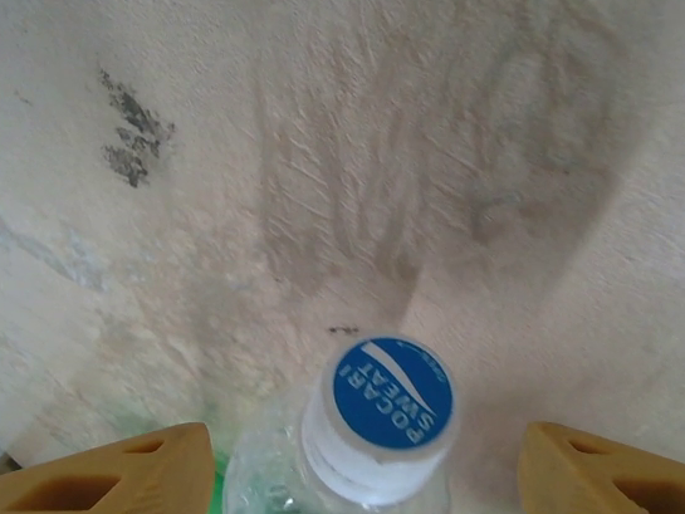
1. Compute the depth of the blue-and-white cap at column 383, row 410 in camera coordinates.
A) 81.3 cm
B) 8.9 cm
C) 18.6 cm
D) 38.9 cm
B) 8.9 cm
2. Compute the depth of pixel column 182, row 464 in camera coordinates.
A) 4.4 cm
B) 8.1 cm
B) 8.1 cm
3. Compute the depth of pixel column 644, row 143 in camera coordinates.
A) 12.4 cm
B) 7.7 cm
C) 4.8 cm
B) 7.7 cm
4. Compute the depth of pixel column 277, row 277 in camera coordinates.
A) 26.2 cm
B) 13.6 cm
B) 13.6 cm
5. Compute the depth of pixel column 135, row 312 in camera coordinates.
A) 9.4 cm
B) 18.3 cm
B) 18.3 cm
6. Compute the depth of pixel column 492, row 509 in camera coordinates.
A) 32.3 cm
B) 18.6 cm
B) 18.6 cm
